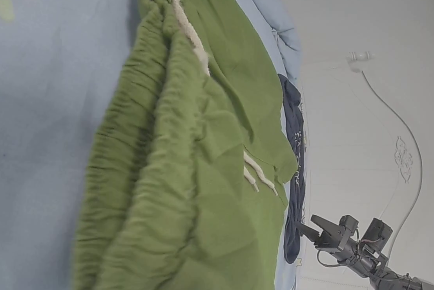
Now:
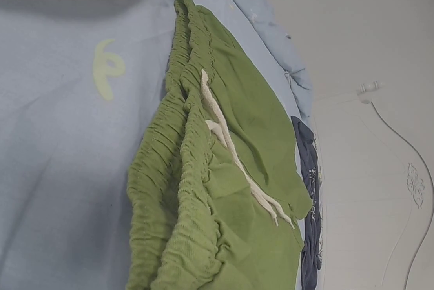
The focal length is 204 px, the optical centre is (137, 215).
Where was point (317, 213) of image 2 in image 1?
[301, 178]
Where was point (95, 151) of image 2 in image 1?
out of view
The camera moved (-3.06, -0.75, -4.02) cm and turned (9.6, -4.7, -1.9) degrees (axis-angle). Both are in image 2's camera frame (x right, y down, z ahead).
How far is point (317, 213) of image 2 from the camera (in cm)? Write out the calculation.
Match in image 1: (301, 178)
Lens distortion: too large to triangulate
Depth by eye ≈ 63.3 cm
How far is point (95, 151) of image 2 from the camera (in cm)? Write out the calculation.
Match in image 1: out of view, so can't triangulate
Depth by eye ≈ 11.3 cm
